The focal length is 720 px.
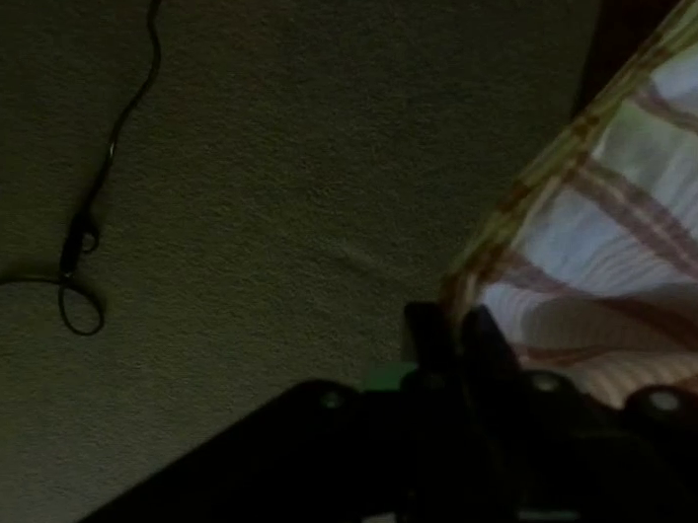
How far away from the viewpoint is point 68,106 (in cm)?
116.6

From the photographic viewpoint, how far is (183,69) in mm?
1096

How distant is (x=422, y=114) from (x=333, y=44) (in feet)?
0.53

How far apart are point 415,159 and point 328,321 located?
322 mm

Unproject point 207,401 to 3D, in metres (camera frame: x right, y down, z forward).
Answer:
(-0.269, 0.266, 1.358)

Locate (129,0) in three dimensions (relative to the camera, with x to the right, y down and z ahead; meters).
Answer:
(-0.328, -0.390, 1.075)

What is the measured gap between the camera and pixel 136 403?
1398mm

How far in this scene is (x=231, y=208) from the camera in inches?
46.37

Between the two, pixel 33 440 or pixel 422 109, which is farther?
pixel 33 440

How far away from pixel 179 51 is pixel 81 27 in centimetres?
16.6

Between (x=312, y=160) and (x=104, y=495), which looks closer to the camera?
(x=312, y=160)

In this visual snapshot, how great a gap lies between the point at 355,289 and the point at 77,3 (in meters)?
0.62

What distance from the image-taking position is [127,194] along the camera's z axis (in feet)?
3.96

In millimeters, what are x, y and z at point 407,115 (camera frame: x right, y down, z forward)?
(83, -210, 1057)

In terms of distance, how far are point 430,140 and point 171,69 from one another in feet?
1.34

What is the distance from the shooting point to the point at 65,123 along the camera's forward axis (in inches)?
46.47

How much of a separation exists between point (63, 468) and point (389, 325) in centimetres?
81.9

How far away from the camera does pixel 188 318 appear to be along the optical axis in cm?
128.9

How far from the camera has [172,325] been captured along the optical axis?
1303 millimetres

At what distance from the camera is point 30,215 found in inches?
49.95
